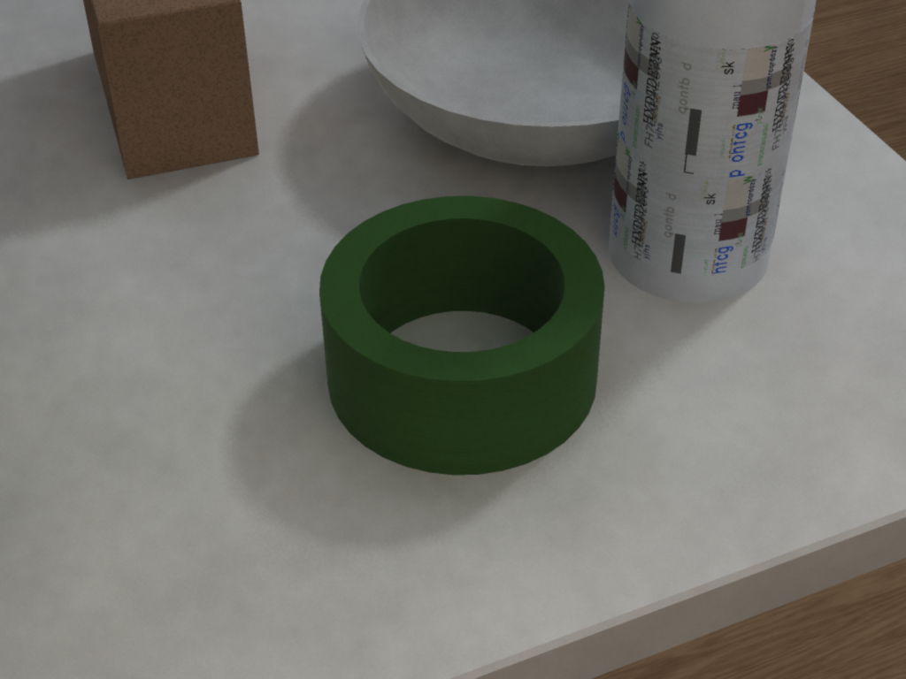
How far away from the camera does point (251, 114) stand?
0.667 m

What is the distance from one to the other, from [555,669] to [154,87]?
31.5 cm

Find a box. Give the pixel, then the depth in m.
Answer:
(174, 81), 0.644 m

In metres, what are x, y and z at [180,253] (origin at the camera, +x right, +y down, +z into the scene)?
(-0.117, -0.037, 0.631)

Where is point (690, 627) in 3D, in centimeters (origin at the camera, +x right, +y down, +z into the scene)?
(8.2, 10.0, 50.9)

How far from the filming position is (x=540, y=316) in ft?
1.910

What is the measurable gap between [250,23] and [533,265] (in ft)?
0.920

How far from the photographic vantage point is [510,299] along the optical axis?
590 millimetres

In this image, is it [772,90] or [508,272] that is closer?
[772,90]

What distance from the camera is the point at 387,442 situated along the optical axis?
53.5 cm

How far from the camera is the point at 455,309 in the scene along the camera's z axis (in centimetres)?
60.1

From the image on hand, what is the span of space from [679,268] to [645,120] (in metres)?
0.067

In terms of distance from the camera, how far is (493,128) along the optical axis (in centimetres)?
61.7

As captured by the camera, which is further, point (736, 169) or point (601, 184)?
point (601, 184)

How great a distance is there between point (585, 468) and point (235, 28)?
25.1cm

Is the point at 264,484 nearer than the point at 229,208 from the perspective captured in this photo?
Yes

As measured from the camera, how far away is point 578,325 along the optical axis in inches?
20.60

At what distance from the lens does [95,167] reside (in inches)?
26.67
